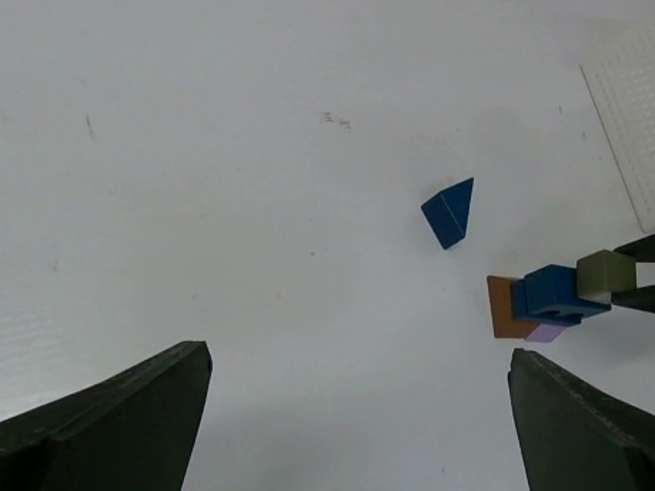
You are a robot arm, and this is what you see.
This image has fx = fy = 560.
Are the fingers to the left of the small grey block at (604, 273)?
A: Yes
B: No
A
If the robot picked up the small grey block at (604, 273), would it need to carry it left or right to reach the dark blue block at (445, 211)?
A: right
B: left
B
